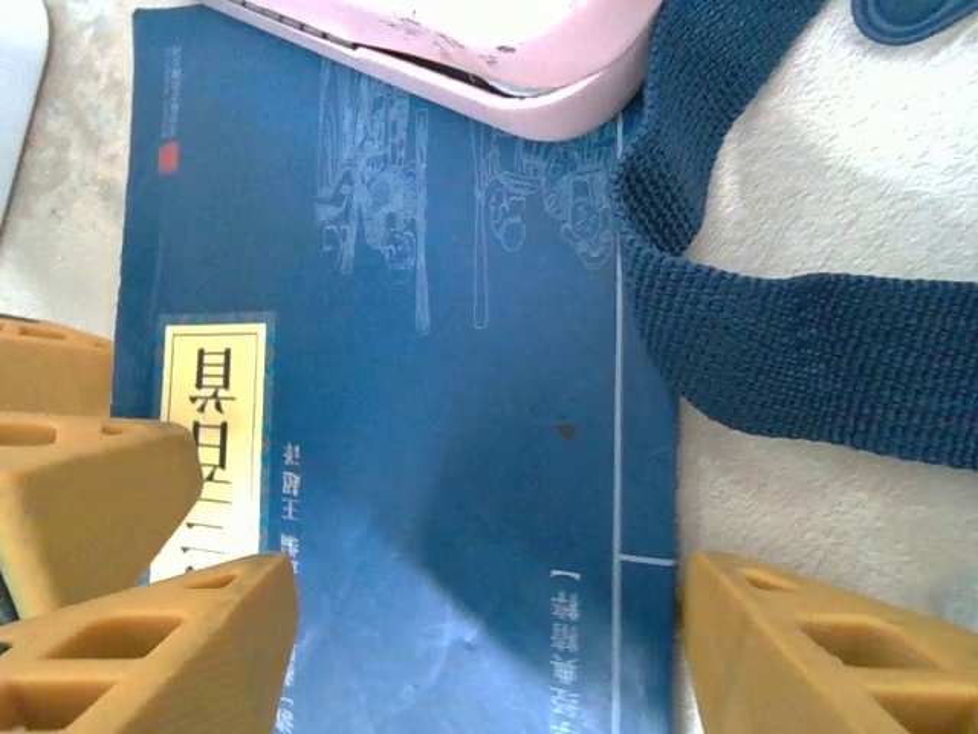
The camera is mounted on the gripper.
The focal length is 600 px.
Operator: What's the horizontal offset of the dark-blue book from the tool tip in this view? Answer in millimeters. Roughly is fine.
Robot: left 25
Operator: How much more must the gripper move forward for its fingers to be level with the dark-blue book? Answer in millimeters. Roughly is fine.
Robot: 42
